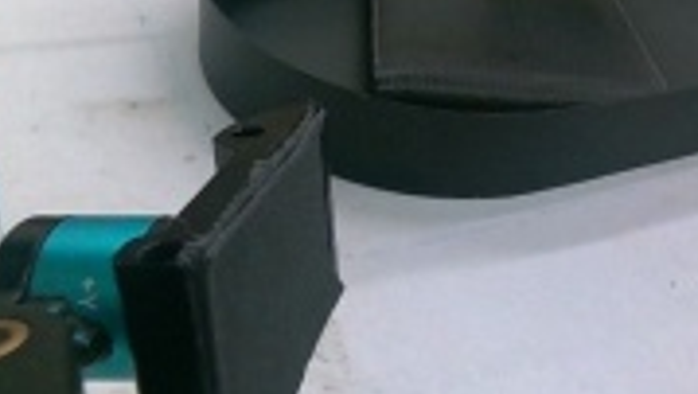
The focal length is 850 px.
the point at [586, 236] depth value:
0.234 m.
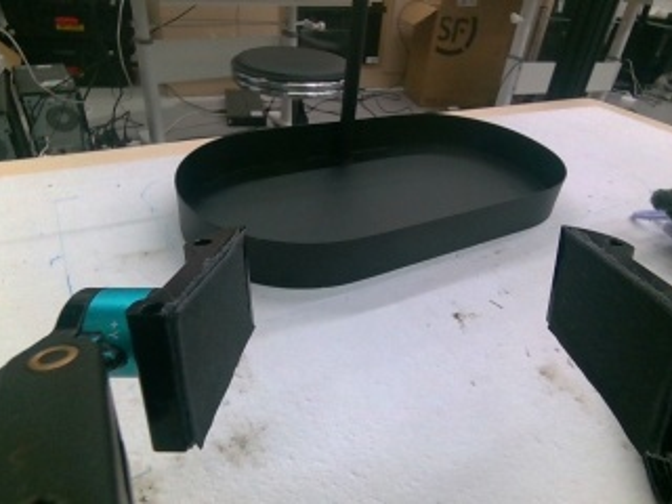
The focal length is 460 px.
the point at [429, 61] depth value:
2.420 m.
